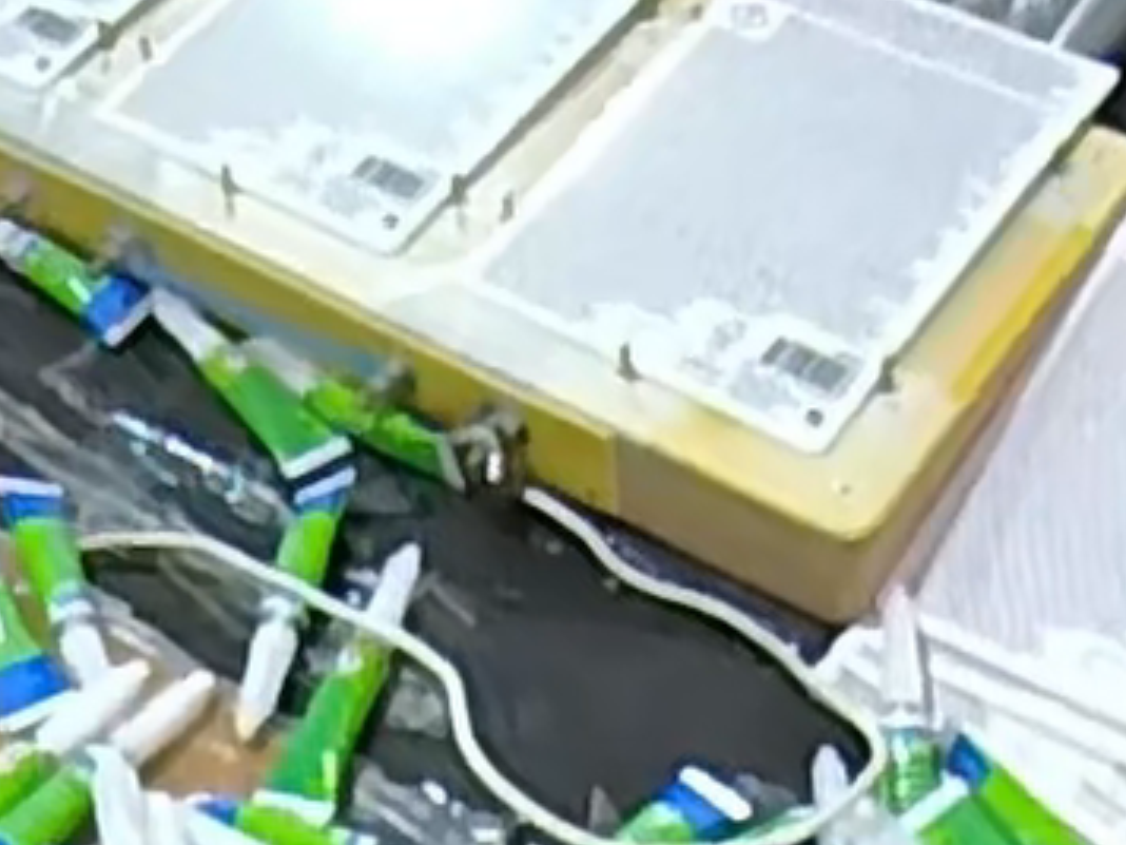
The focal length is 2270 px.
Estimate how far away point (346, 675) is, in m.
0.560
